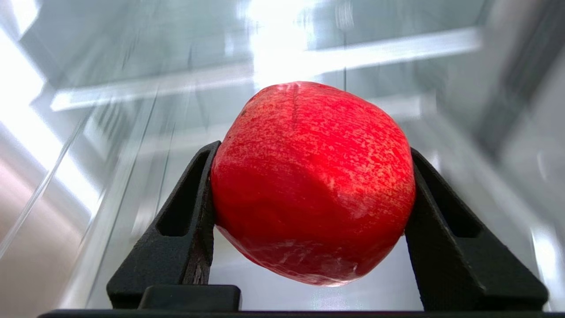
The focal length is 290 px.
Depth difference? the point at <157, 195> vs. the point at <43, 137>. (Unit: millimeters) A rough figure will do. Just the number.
86
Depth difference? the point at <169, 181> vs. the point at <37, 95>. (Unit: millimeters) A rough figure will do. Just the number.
104
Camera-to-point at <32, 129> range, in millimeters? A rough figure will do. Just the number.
297
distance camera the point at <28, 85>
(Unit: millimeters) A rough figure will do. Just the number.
284
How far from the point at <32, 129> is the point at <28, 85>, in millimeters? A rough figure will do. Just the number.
45
